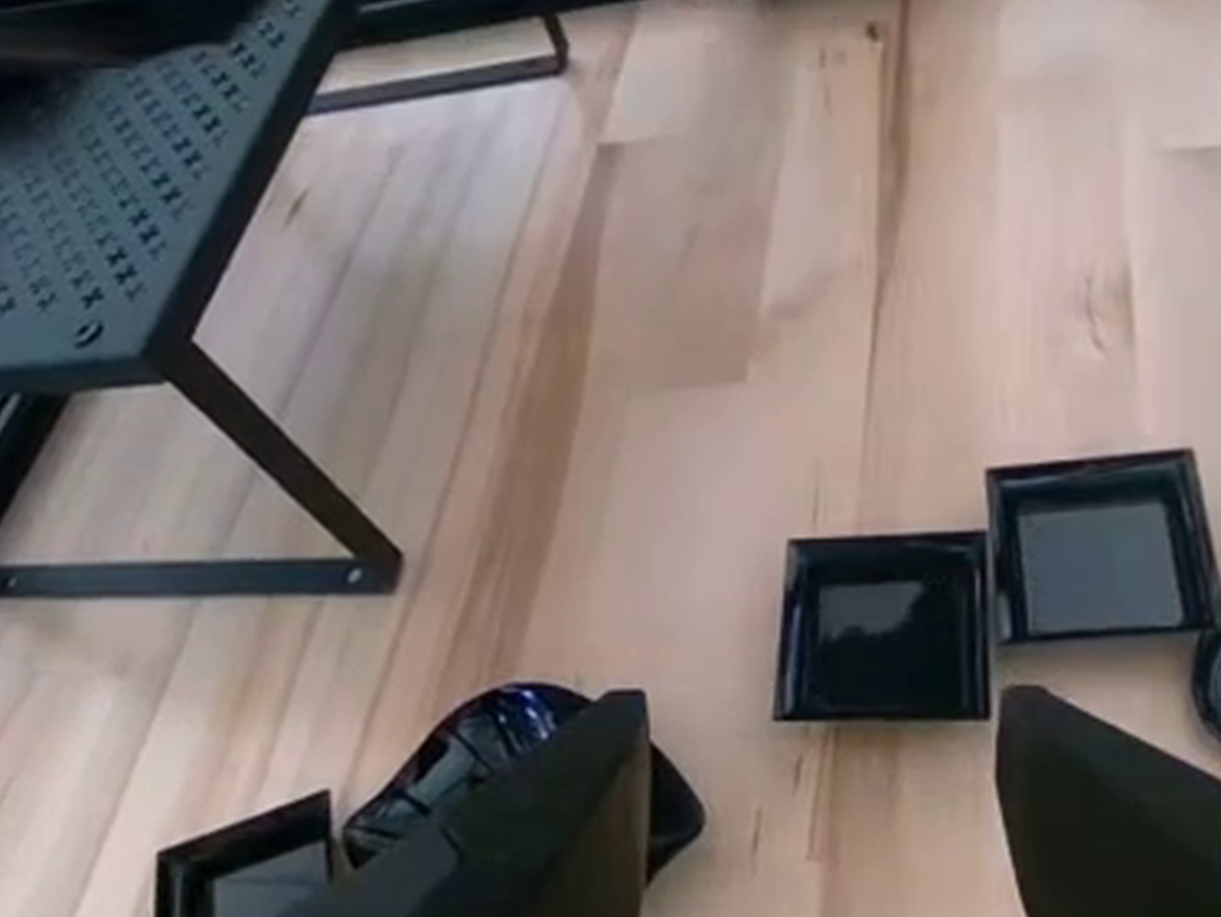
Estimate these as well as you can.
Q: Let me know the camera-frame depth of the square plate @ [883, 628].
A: About 32.6 cm.
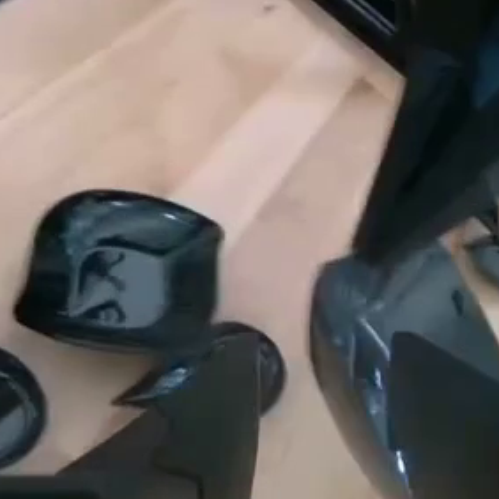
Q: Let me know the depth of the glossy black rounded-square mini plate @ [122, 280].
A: About 26.4 cm.
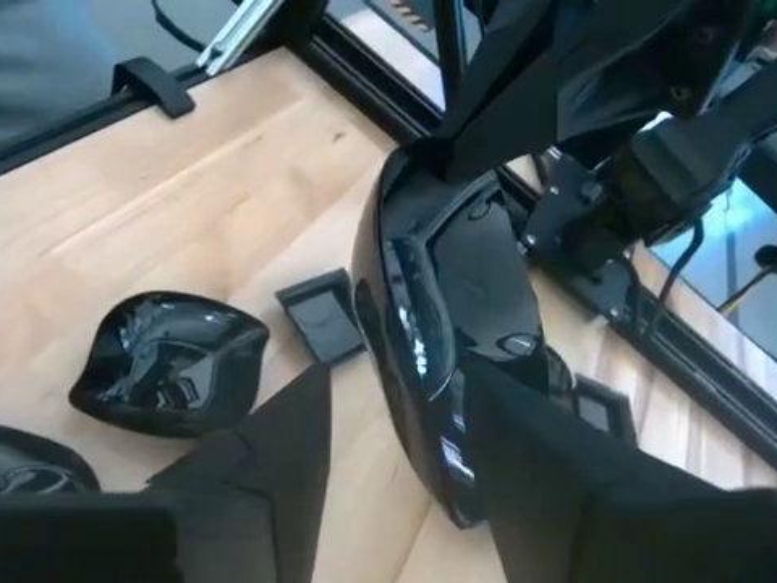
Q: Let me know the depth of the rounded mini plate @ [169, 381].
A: About 27.4 cm.
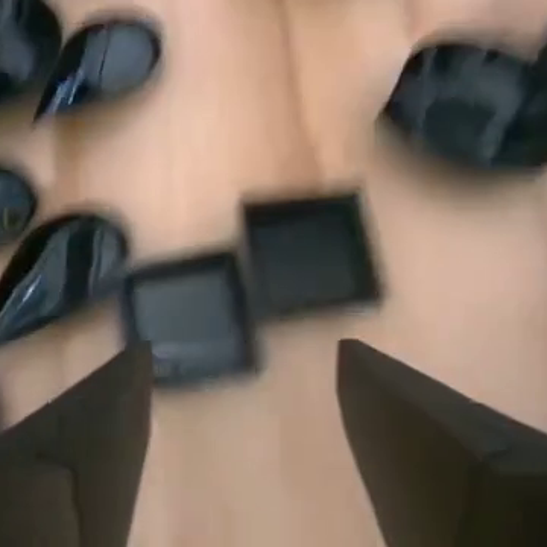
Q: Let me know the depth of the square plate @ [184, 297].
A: About 23.4 cm.
